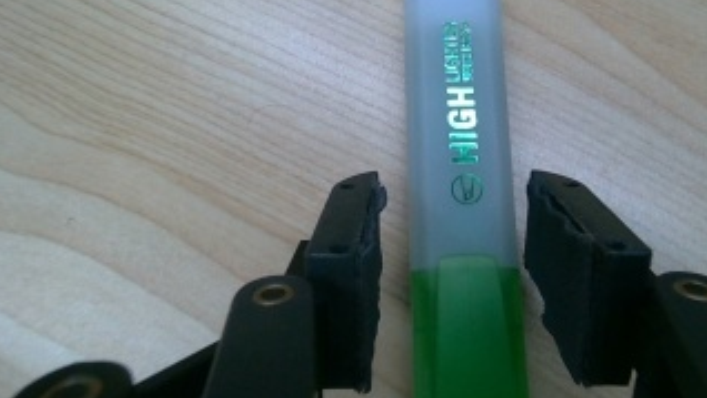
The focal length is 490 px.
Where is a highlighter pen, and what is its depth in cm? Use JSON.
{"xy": [470, 376], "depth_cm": 8.0}
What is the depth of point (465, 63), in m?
0.118
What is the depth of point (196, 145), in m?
0.126
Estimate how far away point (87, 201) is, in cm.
12.1
